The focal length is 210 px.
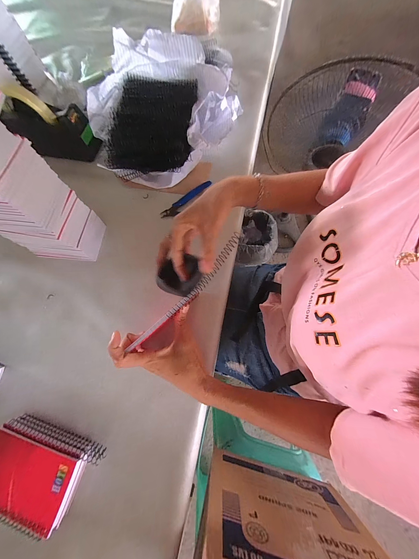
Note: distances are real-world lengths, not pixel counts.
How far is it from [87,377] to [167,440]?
163 mm

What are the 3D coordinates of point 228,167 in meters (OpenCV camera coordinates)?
(0.042, -0.249, 0.456)

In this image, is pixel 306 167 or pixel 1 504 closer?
pixel 1 504

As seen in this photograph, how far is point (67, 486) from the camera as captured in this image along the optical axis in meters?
0.274

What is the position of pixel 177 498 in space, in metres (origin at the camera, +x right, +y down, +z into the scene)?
(-0.044, 0.301, 0.292)

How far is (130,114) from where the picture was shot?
16.20 inches

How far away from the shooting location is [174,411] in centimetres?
32.8

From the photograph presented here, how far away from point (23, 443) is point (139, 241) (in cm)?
35.4

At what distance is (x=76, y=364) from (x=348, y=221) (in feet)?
1.478

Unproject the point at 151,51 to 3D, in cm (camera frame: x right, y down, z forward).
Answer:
(-11.7, -46.0, 40.8)

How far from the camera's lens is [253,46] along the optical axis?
55.1 centimetres

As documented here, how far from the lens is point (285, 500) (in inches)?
15.21

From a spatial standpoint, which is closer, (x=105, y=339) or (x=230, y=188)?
(x=230, y=188)

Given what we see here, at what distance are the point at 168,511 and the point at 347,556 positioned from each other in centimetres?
26.3

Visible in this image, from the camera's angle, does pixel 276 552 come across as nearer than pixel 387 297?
No

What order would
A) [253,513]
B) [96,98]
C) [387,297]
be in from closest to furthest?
[387,297] < [253,513] < [96,98]

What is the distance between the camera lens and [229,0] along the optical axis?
601mm

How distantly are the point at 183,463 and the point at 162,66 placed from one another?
0.725m

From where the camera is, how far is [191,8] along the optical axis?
1.770 feet

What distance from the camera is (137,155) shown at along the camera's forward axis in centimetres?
41.1

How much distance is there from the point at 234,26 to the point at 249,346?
889 mm

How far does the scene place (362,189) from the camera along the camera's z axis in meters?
0.239

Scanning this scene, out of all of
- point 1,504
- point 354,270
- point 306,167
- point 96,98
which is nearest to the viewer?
point 354,270
